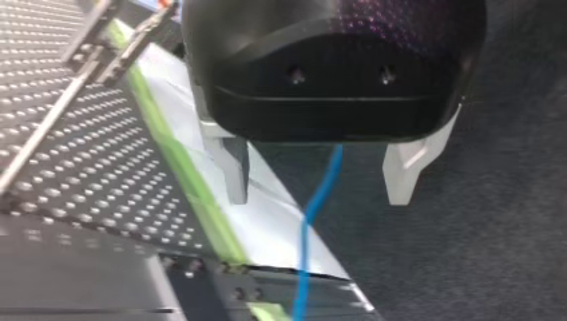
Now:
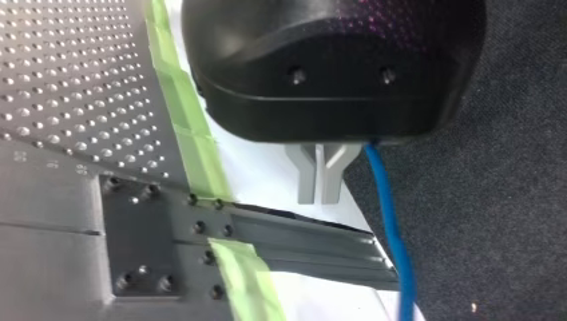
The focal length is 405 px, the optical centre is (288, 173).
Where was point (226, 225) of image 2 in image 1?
[256, 288]
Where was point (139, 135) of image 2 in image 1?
[168, 210]
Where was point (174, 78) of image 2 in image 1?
[174, 148]
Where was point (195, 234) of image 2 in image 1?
[237, 300]
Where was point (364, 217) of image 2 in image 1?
[340, 265]
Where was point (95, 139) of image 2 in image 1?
[139, 218]
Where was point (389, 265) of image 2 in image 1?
[369, 309]
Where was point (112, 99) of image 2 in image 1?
[138, 176]
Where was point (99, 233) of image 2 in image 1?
[172, 310]
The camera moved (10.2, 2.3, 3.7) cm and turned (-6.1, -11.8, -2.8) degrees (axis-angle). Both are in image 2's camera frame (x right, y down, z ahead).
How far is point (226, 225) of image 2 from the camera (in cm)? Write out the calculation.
Same point in image 1: (256, 288)
Lens distortion: small
With the camera's turn undone = (256, 288) rotated by (6.1, 11.8, 2.8) degrees = (335, 243)
Disparity in x = 335 - 226 = 109 px
Pixels from centre = 335 - 288 = 47 px
Depth = (focal length × move right - pixels from centre × move ahead) / disparity = (405 × 10.2 - 47 × 3.7) / 109 = (4131 - 173.9) / 109 = 3957.1 / 109 = 36.3 cm
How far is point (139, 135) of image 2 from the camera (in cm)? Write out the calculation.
Same point in image 1: (168, 210)
Lens distortion: small
With the camera's turn undone = (168, 210) rotated by (6.1, 11.8, 2.8) degrees = (254, 162)
Disparity in x = 254 - 139 = 115 px
Pixels from centre = 254 - 288 = -34 px
Depth = (focal length × move right - pixels from centre × move ahead) / disparity = (405 × 10.2 - (-34) × 3.7) / 115 = (4131 - (-125.8)) / 115 = 4256.8 / 115 = 37.0 cm
